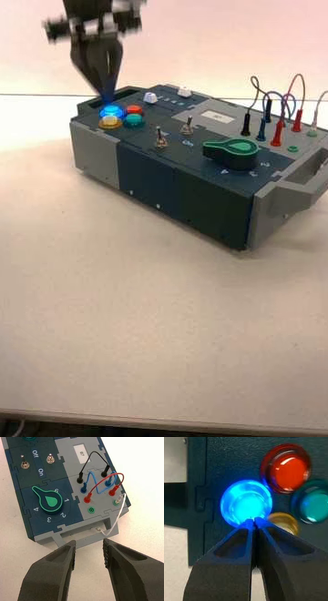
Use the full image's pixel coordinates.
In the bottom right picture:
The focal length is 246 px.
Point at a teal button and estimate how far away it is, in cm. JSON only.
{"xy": [314, 505], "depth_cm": 16.0}
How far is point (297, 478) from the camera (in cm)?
14.9
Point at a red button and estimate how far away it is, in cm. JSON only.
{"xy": [285, 467], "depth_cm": 14.5}
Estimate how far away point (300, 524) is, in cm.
17.4
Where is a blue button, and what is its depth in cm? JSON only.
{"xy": [246, 503], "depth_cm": 14.8}
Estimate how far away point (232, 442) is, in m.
0.14
